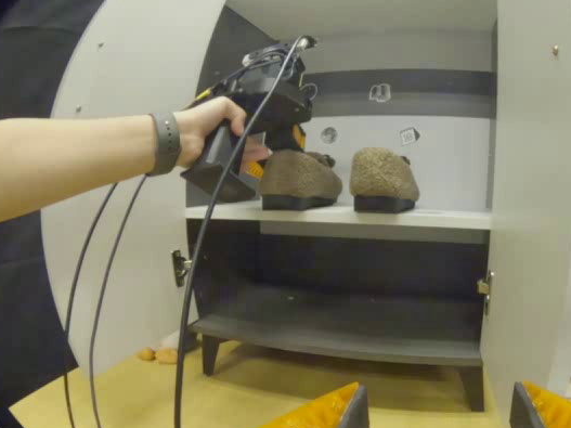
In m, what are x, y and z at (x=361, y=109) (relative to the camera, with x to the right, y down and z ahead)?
(0.143, -0.250, 0.700)

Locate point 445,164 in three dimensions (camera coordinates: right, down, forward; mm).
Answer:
(306, -117, 624)

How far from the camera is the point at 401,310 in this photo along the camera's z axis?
20.17 inches

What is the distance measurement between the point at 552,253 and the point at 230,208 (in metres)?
0.433

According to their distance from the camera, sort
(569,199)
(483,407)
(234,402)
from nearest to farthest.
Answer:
(569,199) < (483,407) < (234,402)

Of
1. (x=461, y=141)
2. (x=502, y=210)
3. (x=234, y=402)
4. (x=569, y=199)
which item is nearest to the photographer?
(x=569, y=199)

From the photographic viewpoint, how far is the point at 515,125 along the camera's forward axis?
0.262 metres

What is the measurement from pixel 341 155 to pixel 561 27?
1.925 feet

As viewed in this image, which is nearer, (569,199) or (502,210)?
(569,199)

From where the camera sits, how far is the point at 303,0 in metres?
0.570

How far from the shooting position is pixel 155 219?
19.45 inches

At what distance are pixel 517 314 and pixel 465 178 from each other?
46.0 centimetres

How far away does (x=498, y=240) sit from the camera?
0.309m

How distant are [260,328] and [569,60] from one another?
498mm

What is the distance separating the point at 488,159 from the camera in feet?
1.916

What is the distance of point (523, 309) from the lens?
0.200 m

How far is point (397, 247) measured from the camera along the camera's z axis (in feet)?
2.077

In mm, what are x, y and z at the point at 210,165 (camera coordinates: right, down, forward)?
(-74, -51, 325)

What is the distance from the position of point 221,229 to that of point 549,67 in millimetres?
573

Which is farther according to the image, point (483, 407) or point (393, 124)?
point (393, 124)

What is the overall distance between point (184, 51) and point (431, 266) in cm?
63.0

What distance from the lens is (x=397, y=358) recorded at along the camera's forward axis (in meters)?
0.374

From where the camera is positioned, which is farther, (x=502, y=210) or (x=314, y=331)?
(x=314, y=331)
